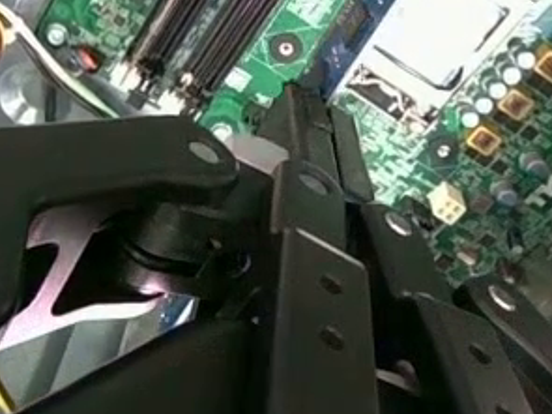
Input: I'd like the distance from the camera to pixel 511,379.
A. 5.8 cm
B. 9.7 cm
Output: B
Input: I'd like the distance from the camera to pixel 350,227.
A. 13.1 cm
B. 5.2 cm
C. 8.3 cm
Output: A
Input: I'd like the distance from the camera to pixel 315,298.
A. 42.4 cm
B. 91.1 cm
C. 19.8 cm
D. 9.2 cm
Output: D
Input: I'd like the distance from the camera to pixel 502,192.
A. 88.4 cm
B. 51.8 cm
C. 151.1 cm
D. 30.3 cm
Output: D
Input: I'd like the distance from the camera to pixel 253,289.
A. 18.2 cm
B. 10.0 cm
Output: B
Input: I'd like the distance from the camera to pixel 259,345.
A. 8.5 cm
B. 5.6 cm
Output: A
